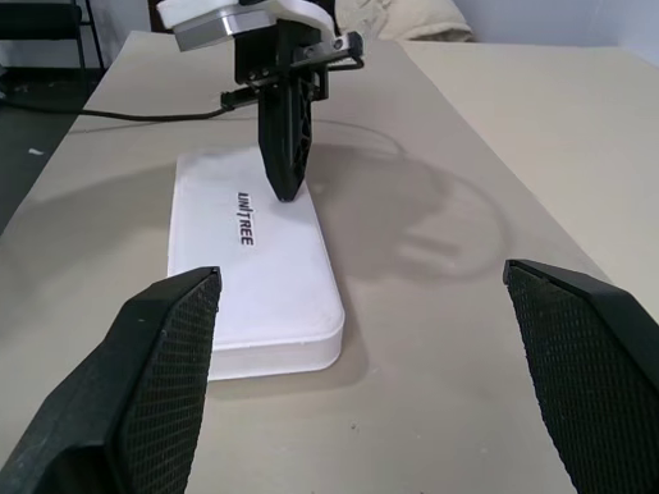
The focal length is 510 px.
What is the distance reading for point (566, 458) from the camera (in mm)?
80

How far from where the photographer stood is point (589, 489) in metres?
0.07

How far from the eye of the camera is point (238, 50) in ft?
1.01

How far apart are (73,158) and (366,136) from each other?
0.26 meters

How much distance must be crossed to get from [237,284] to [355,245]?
4.27 inches

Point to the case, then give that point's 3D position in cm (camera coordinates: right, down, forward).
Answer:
(257, 269), at (-3.9, 1.2, 27.3)

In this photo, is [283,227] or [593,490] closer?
[593,490]

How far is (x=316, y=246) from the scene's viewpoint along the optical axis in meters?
0.29

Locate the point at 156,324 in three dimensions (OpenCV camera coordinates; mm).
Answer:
(-25, 11, 72)

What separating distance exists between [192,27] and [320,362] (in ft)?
0.60

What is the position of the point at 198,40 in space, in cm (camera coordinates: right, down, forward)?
(-6.9, -10.9, 26.2)

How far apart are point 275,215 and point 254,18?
11.5cm

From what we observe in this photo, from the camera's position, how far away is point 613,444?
0.223 ft

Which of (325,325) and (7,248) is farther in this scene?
(7,248)

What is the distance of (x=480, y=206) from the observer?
399mm

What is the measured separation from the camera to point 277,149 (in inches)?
12.23

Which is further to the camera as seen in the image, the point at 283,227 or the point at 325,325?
the point at 283,227

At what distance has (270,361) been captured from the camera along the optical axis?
24.2 centimetres
